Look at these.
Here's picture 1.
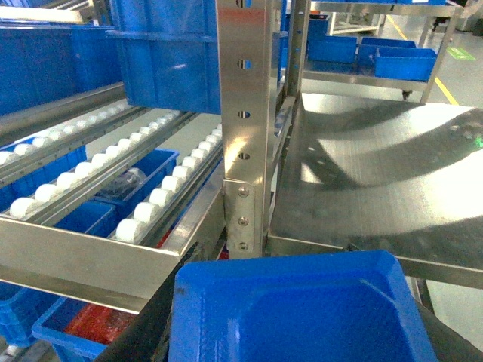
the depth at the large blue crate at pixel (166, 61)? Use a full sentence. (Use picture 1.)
The large blue crate at pixel (166, 61) lies at roughly 0.675 m from the camera.
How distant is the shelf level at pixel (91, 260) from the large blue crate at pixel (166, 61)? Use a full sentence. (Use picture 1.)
The real-world distance between the large blue crate at pixel (166, 61) and the shelf level at pixel (91, 260) is approximately 0.521 m.
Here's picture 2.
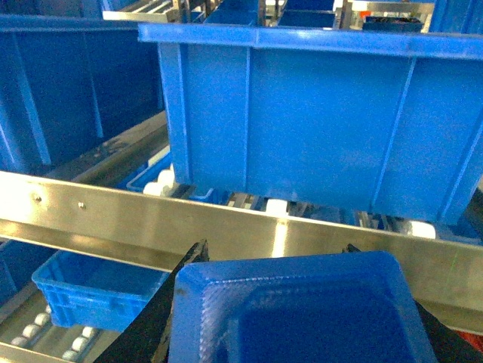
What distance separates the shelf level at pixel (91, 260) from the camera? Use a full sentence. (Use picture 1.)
The estimated depth of the shelf level at pixel (91, 260) from the camera is 0.292 m.
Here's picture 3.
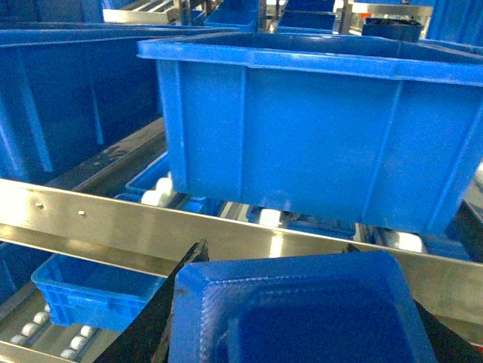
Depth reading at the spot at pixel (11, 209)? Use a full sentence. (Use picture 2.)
From where the picture was taken, the spot at pixel (11, 209) is about 0.360 m away.
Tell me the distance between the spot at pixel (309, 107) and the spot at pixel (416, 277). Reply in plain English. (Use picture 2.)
Straight-line distance, the spot at pixel (309, 107) to the spot at pixel (416, 277): 0.183 m.
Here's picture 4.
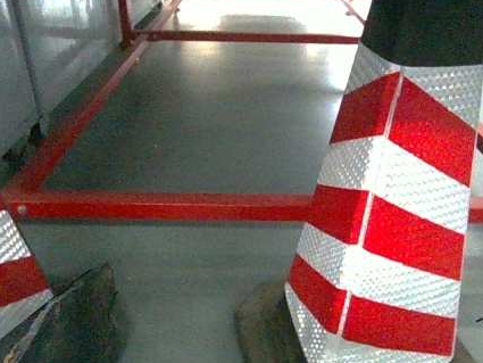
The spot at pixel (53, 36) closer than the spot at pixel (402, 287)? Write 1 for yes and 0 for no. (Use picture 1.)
0
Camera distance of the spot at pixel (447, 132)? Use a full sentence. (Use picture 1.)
The estimated depth of the spot at pixel (447, 132) from the camera is 0.734 m.
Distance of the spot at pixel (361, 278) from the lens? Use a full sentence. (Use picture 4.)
The distance between the lens and the spot at pixel (361, 278) is 0.529 m.
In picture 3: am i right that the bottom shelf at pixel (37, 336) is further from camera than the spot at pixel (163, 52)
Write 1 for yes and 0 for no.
1
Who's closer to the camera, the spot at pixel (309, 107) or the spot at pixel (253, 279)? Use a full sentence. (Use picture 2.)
Between the spot at pixel (309, 107) and the spot at pixel (253, 279), the one that comes first in depth is the spot at pixel (253, 279).
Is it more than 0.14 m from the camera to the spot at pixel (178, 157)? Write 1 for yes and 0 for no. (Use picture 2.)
1
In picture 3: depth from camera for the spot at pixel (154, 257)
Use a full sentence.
The camera is separated from the spot at pixel (154, 257) by 0.349 m.
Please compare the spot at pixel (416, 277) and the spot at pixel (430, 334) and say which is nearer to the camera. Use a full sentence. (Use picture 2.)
Between the spot at pixel (416, 277) and the spot at pixel (430, 334), the one more in the foreground is the spot at pixel (430, 334).
